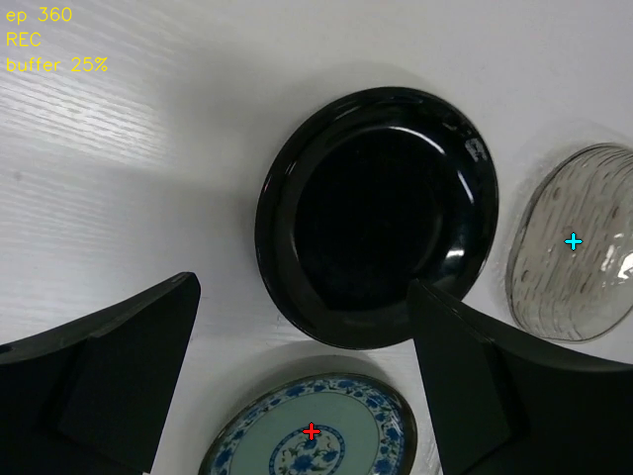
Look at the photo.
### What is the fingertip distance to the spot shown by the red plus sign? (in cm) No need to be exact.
Close to 15 centimetres.

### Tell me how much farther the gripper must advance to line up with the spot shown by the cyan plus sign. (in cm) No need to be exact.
Still 10 centimetres.

